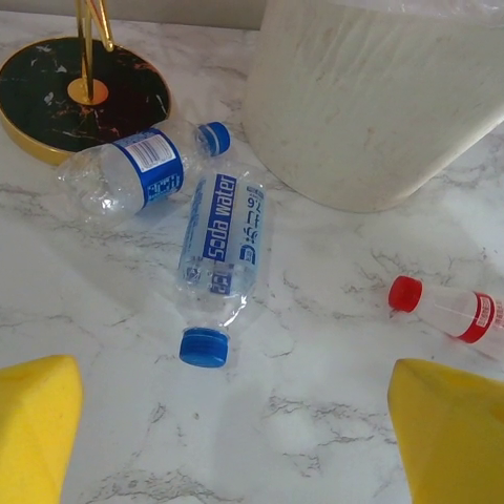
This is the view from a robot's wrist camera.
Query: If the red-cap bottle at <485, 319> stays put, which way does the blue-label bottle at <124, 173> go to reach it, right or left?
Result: right
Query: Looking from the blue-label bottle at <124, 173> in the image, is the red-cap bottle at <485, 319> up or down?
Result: down
